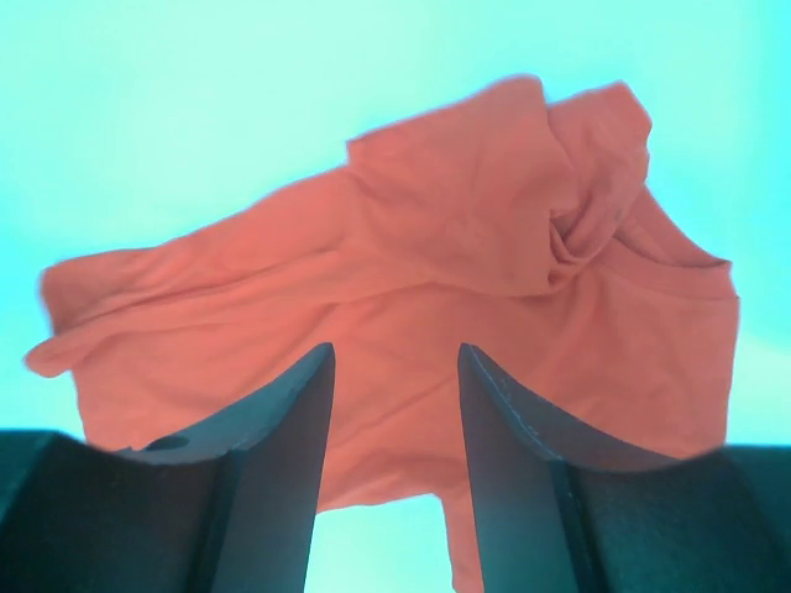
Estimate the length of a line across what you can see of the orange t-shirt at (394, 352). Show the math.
Physical size ~ 33.2 cm
Edges: (320, 175), (476, 546)
Size in the image = sqrt((476 - 320)**2 + (546 - 175)**2) = 402 px
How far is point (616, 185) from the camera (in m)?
0.314
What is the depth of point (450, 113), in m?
0.369
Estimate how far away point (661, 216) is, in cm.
31.7
